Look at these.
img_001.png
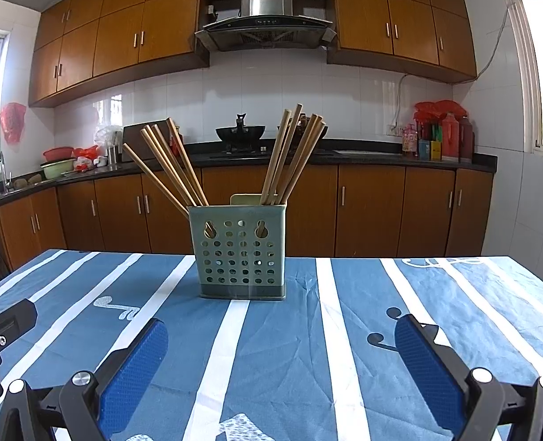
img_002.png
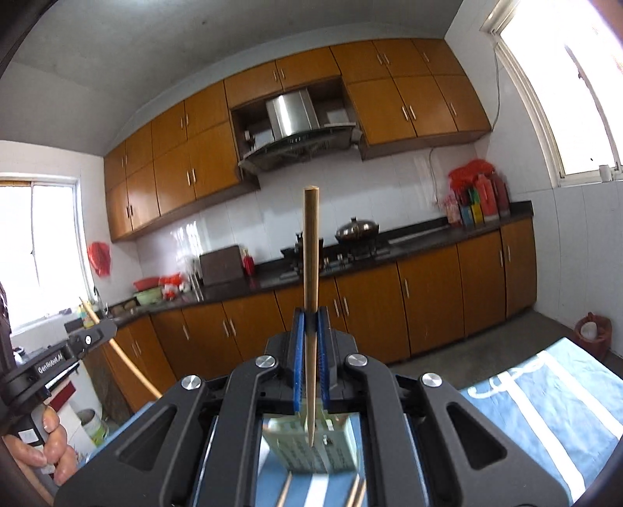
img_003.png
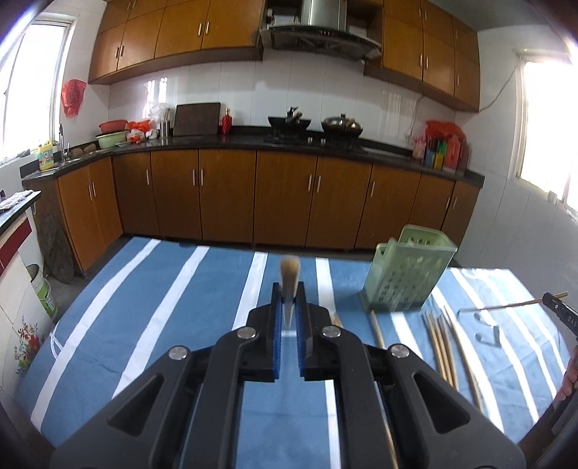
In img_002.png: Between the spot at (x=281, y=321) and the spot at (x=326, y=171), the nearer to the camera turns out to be the spot at (x=281, y=321).
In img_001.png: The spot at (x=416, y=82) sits 1.77 m from the camera.
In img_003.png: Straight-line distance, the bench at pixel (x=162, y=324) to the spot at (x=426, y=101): 2.45 m.
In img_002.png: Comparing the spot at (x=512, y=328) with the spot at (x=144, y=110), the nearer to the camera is the spot at (x=512, y=328).
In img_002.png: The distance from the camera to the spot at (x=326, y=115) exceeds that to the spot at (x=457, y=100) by 0.49 m.
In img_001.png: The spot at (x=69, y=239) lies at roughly 1.58 m from the camera.
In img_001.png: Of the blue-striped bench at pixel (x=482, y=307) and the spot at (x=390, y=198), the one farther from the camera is the spot at (x=390, y=198).
